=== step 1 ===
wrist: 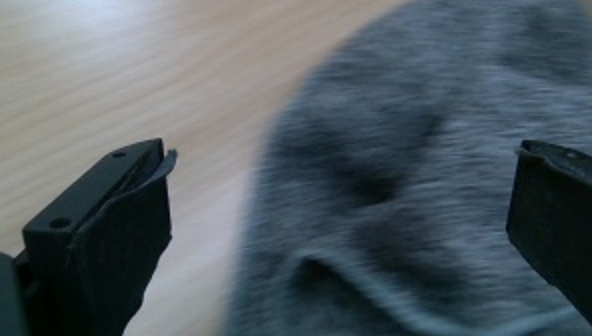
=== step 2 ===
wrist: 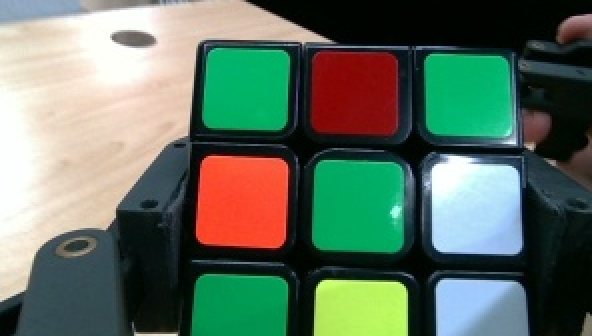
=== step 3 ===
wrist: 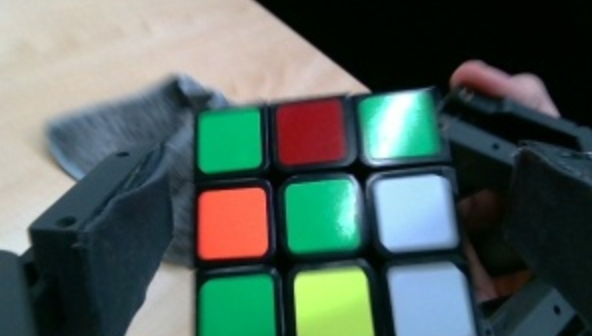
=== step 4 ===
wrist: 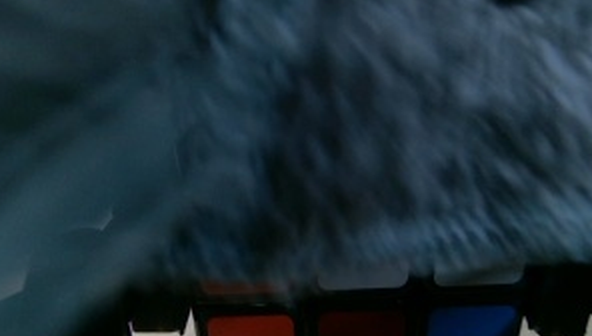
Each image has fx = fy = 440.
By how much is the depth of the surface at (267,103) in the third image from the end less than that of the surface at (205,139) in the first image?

3.9 inches

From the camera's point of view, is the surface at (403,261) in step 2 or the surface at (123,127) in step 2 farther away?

The surface at (123,127) in step 2

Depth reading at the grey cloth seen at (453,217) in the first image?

6.4 inches

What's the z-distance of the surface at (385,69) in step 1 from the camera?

8.2 inches

